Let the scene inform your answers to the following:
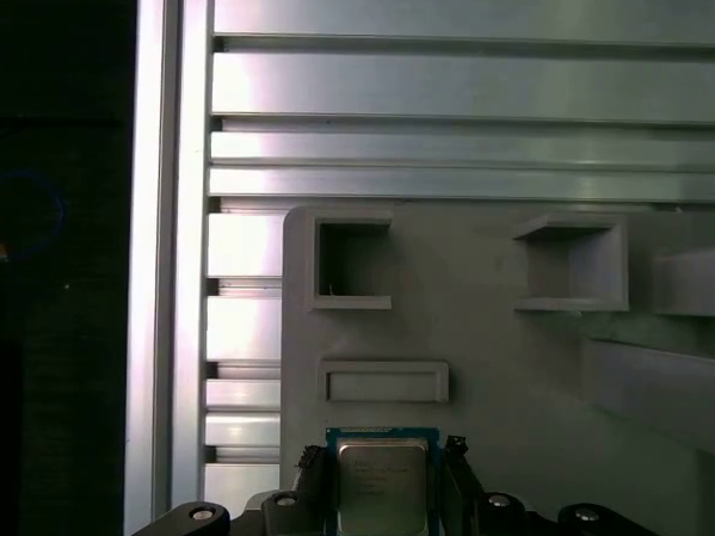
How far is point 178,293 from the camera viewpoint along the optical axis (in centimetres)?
22.8

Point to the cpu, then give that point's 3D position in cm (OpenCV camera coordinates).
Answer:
[381,486], at (0.8, 7.0, 14.9)

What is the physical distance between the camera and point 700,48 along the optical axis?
0.241m

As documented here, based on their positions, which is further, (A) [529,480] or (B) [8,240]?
(B) [8,240]

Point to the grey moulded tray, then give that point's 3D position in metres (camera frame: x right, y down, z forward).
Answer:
[510,382], at (0.072, 0.054, 0.221)

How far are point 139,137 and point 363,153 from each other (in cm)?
11.0

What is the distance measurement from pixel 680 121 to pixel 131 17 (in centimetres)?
123.2

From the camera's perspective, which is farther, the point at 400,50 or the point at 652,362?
the point at 400,50

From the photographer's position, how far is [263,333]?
0.227 meters

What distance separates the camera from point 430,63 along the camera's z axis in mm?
237

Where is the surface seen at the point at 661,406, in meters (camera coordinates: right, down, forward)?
(0.111, 0.050, 0.170)

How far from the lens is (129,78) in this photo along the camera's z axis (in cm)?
110.5

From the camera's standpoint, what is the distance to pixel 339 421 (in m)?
0.217

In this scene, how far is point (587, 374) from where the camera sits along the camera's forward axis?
22.1 cm

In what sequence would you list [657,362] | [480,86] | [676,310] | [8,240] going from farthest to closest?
[8,240] > [480,86] > [676,310] > [657,362]

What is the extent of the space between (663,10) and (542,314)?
0.547ft

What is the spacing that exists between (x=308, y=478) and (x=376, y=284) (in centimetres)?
10.7

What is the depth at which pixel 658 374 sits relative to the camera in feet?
0.565

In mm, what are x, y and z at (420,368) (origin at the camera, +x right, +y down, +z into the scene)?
(28, 44, 209)
